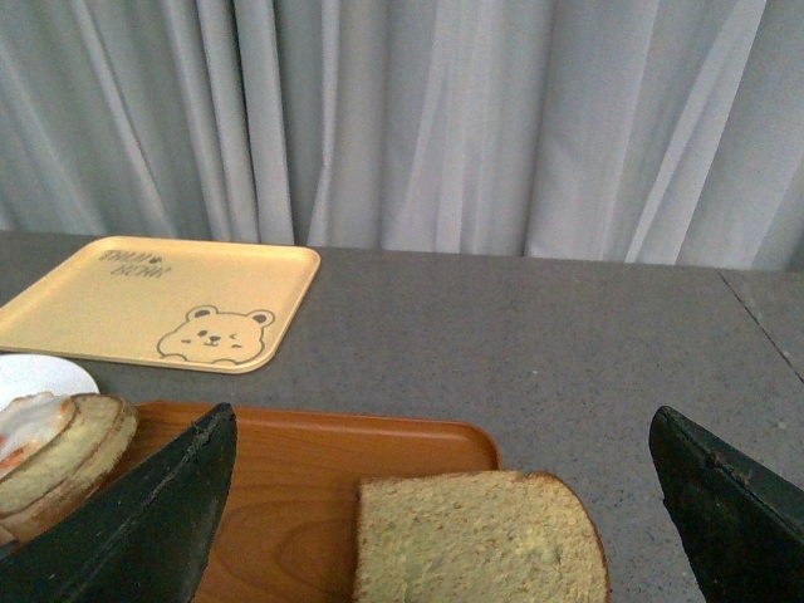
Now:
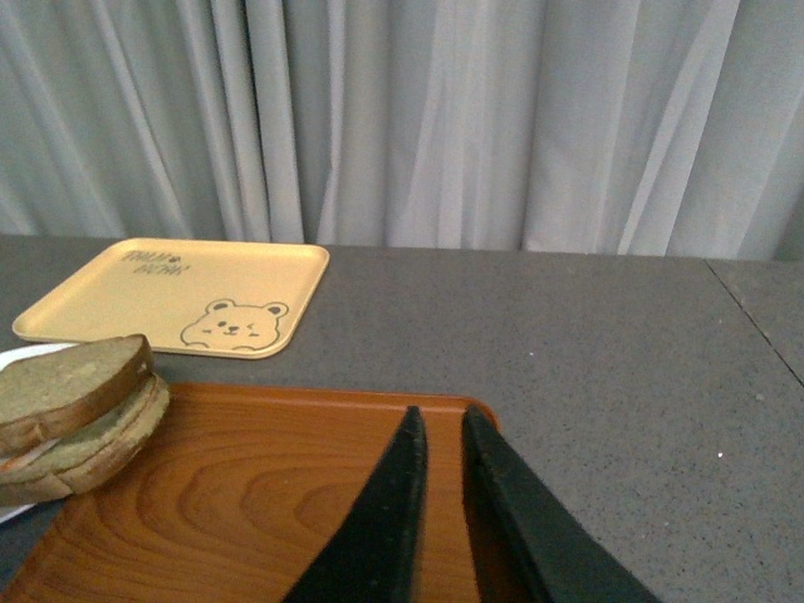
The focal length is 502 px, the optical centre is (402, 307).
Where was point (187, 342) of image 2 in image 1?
[164, 353]
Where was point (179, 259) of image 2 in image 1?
[159, 260]
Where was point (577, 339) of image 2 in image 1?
[583, 356]
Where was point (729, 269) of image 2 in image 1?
[743, 280]
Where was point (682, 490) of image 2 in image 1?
hidden
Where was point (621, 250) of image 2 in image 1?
[629, 258]
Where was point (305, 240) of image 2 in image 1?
[295, 241]
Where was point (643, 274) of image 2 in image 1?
[653, 284]
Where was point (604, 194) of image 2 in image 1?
[614, 199]
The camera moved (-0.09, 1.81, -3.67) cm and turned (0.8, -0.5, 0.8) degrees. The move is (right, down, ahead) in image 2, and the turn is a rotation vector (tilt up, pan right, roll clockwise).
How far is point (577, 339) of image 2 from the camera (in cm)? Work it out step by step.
Same point in image 1: (583, 356)
Lens distortion: small
Without the rotation = (583, 356) rotated by (-0.8, 0.5, -0.8) degrees = (589, 361)
Disparity in y = 361 - 339 = 22 px
Pixels from centre = 361 - 307 = 54 px
Depth = (focal length * move down - pixels from centre * move ahead) / disparity = (502 * 1.81 - 54 * (-3.67)) / 22 = (908.62 - (-198.18)) / 22 = 1106.8 / 22 = 50.3 cm
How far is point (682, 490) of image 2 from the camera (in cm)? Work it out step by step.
Same point in image 1: hidden, so can't triangulate
Estimated depth: about 36.3 cm
